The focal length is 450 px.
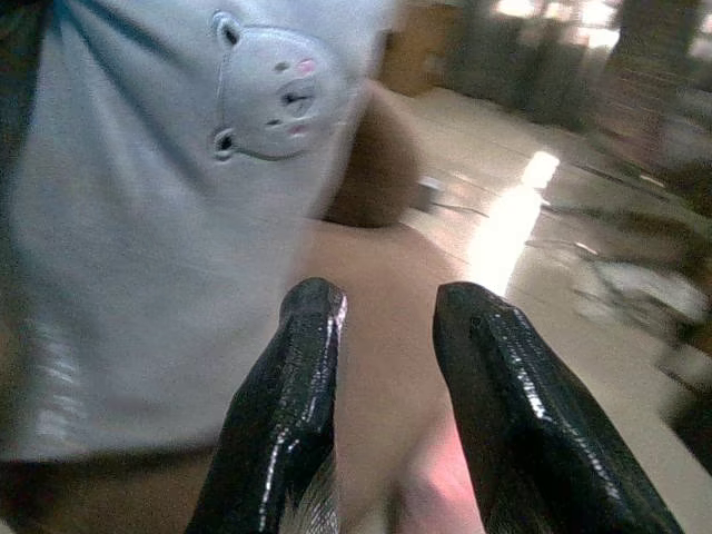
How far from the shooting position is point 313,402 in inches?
2.46

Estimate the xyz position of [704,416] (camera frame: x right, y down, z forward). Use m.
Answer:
(0.659, 0.292, 0.848)

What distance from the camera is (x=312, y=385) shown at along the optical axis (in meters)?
0.065

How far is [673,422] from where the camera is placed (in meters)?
0.894

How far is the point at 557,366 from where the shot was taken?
2.60 inches

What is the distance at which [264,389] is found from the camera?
0.064 m

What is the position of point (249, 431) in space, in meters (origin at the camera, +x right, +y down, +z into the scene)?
(-0.014, 0.022, 0.059)

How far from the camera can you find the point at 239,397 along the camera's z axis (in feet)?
0.211

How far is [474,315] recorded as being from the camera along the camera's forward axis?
0.078m

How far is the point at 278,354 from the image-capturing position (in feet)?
0.226

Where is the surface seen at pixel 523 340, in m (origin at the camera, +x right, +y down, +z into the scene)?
(0.026, 0.012, 0.069)

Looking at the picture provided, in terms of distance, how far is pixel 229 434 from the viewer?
60 millimetres
